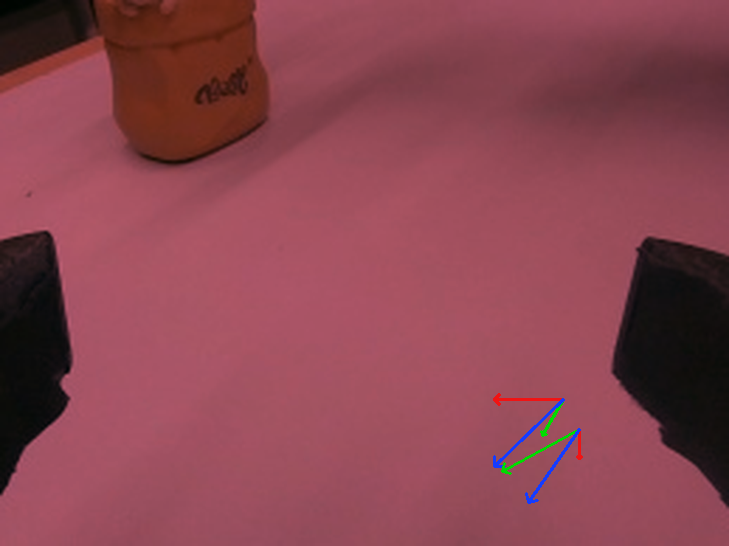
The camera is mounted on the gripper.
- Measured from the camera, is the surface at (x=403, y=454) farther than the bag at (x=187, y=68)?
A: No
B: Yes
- A
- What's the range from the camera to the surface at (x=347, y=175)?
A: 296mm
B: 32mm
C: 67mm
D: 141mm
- A
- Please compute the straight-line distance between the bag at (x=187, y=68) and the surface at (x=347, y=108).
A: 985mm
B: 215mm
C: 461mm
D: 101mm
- D
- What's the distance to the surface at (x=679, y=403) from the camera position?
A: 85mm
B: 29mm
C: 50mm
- A
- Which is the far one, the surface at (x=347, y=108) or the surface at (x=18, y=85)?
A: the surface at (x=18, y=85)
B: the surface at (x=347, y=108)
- A
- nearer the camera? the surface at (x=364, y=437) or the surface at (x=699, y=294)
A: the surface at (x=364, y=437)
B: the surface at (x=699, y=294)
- B
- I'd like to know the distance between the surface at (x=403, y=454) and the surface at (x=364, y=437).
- 13mm.
